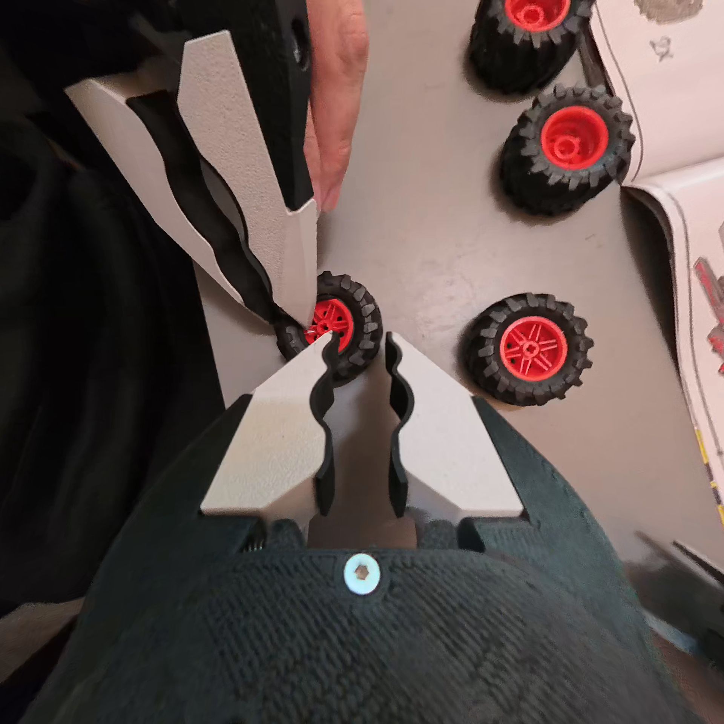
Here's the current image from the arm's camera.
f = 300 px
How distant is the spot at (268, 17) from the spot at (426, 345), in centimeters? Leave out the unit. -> 13.7
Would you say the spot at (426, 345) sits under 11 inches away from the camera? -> Yes
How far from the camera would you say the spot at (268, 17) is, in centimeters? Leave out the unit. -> 6.7
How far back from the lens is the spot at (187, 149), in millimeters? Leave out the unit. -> 106
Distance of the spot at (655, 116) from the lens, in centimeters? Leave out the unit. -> 15.6
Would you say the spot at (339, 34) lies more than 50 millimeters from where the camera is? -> Yes
